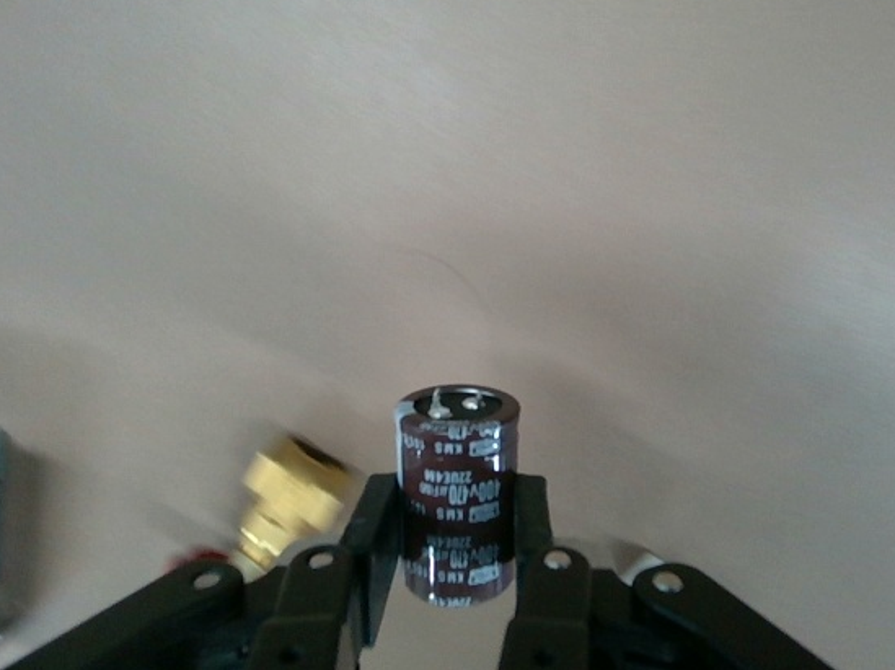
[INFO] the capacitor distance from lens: 14.1 centimetres
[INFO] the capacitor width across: 2.6 centimetres
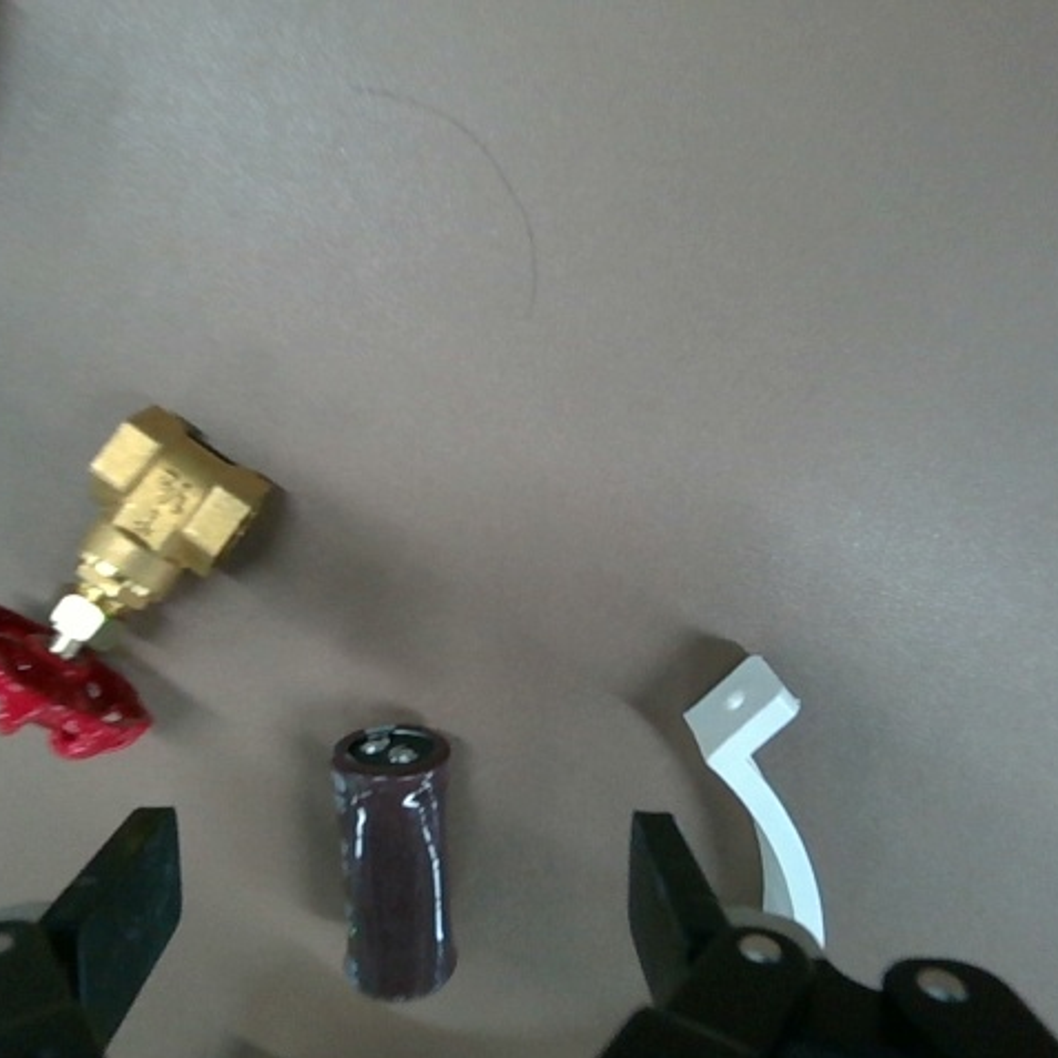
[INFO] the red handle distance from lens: 18.6 centimetres
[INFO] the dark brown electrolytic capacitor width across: 2.5 centimetres
